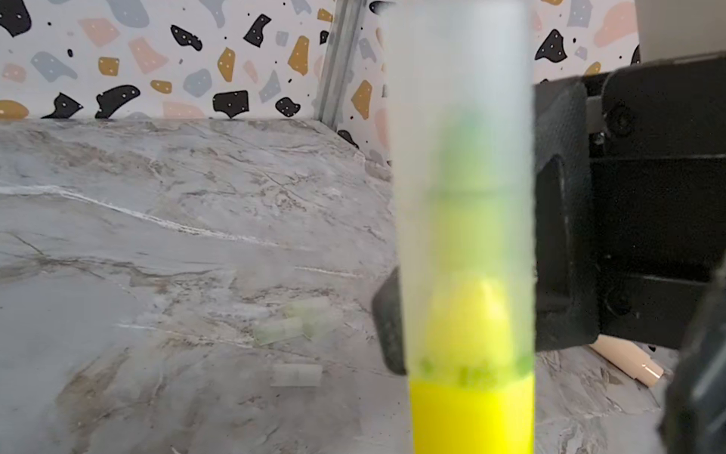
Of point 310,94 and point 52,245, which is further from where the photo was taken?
point 310,94

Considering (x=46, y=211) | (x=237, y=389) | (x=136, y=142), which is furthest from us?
(x=136, y=142)

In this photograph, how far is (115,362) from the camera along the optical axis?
1.232ft

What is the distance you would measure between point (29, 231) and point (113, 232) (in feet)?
0.17

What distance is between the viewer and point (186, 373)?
1.247ft

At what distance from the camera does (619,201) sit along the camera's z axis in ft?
0.42

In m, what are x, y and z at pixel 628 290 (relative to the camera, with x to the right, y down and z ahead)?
(0.073, 0.016, 0.128)

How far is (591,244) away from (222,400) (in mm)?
300

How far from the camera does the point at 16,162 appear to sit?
54.2 cm

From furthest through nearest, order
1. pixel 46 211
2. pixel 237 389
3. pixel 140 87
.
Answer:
1. pixel 140 87
2. pixel 46 211
3. pixel 237 389

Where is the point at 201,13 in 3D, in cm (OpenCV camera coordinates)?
(-17.9, -23.3, 73.2)

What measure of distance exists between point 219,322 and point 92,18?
0.38 meters

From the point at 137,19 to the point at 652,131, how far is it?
0.67 meters

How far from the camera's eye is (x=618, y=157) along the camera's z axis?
0.12 meters

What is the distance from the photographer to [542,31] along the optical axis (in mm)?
682

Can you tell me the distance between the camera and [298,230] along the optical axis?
58.1 cm

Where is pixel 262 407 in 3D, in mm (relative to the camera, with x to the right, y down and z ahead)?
(-66, 119, 370)

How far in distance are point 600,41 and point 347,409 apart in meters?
0.53

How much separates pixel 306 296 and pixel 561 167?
386 millimetres

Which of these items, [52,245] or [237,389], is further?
[52,245]

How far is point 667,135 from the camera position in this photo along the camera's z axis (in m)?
0.11

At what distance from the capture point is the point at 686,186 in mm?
112

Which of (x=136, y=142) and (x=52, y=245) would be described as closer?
(x=52, y=245)
